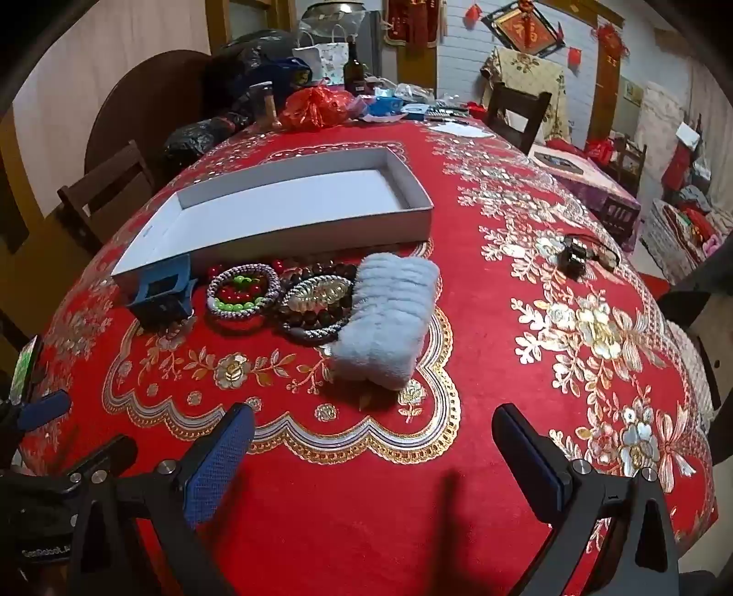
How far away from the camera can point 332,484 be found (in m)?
0.125

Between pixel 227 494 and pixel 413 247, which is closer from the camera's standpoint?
pixel 227 494

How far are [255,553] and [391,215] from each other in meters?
0.250

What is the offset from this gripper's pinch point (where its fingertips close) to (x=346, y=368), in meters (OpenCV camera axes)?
(-0.012, -0.014, 0.017)

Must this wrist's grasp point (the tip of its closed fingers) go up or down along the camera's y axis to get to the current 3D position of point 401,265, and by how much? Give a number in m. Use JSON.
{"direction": "up", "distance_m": 0.073}

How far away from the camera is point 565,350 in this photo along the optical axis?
0.165 metres

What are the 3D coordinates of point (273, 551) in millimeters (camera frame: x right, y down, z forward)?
(-47, 111, 101)

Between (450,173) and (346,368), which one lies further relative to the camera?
(450,173)

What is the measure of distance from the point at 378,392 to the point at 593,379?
0.496ft

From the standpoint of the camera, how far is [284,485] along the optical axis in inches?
4.91

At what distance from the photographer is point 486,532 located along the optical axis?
4.05 inches

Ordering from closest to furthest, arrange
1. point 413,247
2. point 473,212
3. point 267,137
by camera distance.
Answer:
point 413,247, point 473,212, point 267,137

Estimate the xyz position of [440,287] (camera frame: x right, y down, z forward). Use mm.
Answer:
(55, -30, 208)

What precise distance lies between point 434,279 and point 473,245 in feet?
0.357

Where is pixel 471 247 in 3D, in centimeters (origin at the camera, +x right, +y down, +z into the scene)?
(9.4, -7.2, 24.0)

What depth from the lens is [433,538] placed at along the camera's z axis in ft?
0.343

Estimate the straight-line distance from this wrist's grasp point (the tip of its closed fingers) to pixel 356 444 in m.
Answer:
0.028

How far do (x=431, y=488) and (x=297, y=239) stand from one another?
0.683 ft

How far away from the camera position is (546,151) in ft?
5.121

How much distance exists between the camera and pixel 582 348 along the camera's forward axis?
16.4cm

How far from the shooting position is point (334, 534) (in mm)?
108

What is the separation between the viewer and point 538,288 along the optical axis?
20.4cm

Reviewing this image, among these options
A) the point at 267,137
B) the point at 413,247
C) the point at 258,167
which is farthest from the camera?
the point at 267,137

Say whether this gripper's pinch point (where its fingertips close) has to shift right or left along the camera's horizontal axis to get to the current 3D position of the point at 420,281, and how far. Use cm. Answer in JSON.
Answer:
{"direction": "right", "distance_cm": 2.8}

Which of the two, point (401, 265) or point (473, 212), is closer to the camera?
point (401, 265)

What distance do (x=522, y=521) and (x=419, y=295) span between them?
137mm

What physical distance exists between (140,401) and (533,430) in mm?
239
